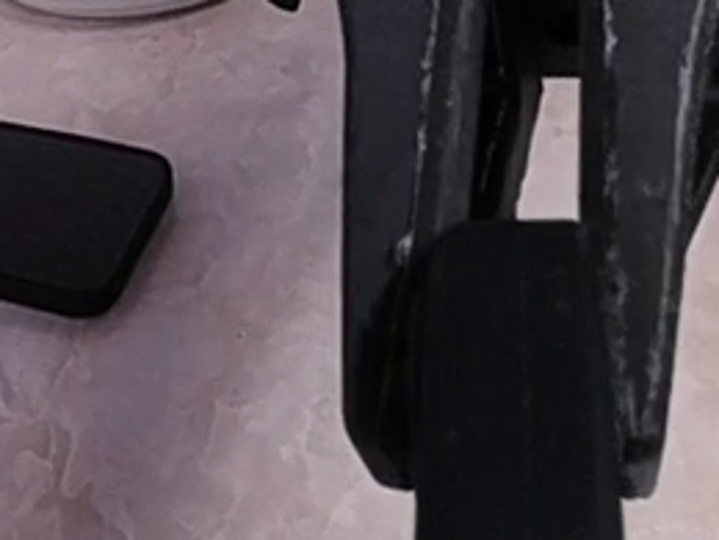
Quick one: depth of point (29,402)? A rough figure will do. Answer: 31 centimeters
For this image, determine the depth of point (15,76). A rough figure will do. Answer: 42 centimeters
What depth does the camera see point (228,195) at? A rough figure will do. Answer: 37 centimeters
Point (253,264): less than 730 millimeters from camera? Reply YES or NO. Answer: YES
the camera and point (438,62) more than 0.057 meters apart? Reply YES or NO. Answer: YES
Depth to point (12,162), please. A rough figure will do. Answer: 36 centimeters
